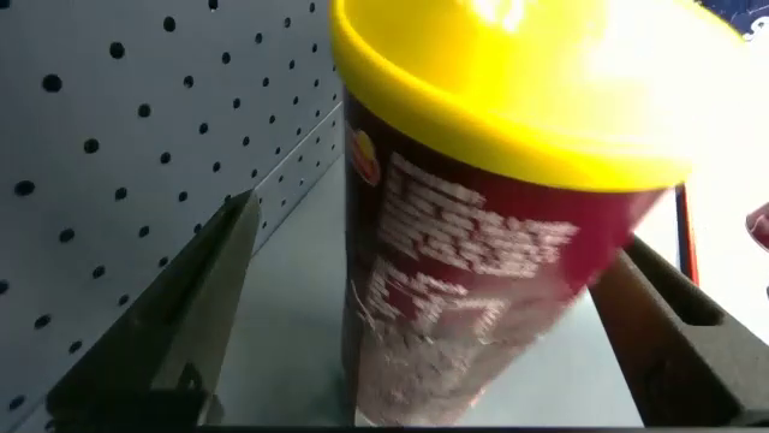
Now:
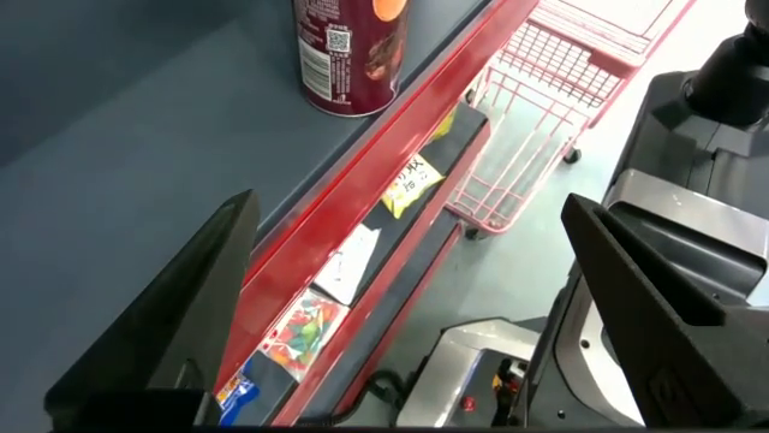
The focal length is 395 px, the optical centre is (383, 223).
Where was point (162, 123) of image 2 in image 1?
out of view
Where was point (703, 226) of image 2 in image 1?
out of view
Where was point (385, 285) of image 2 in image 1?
out of view
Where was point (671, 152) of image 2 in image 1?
out of view
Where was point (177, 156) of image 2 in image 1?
out of view
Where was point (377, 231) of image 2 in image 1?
out of view
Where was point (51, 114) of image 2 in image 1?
out of view
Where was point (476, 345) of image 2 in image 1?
out of view
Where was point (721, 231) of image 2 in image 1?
out of view
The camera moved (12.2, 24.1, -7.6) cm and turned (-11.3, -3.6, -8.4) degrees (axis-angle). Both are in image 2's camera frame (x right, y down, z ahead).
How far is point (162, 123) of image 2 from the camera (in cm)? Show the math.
Same point in image 1: out of view, so can't triangulate
Estimated depth ≈ 24.0 cm
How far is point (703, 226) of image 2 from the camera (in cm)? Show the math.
Same point in image 1: out of view, so can't triangulate
Estimated depth ≈ 38.3 cm
